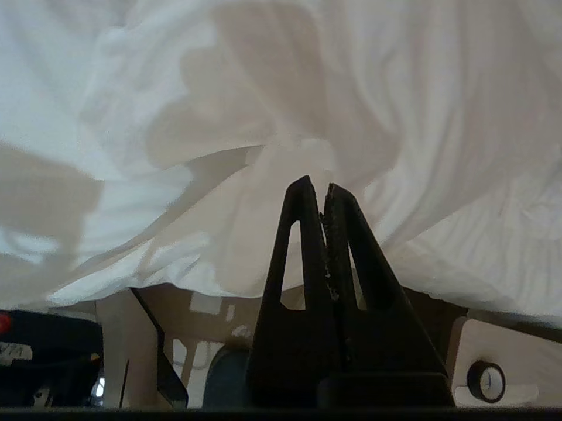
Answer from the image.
[INFO] pixel x=53, y=172 distance from viewpoint: 30.7 cm
[INFO] the red button at x=0, y=323 distance from viewpoint: 56.3 cm
[INFO] pixel x=239, y=138 distance from viewpoint: 32.1 cm
[INFO] pixel x=326, y=29 distance from viewpoint: 33.8 cm
[INFO] pixel x=148, y=158 distance from viewpoint: 30.9 cm
[INFO] pixel x=152, y=70 distance from viewpoint: 29.6 cm
[INFO] camera range to pixel x=122, y=359: 59.4 cm
[INFO] pixel x=226, y=120 distance from viewpoint: 31.8 cm
